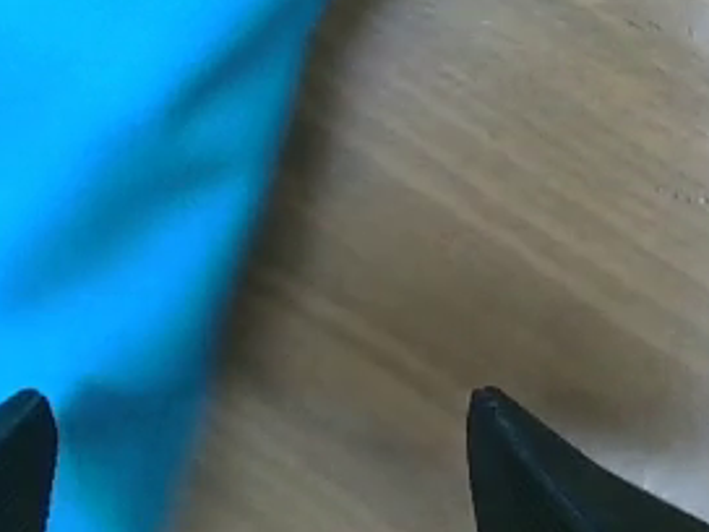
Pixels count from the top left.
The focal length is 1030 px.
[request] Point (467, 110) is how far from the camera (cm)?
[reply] 15.4
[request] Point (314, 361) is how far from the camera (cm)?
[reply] 17.1
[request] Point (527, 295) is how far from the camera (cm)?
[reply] 16.0
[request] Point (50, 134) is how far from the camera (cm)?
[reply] 15.1
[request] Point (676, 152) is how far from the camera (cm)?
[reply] 14.9
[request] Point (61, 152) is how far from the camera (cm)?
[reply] 15.1
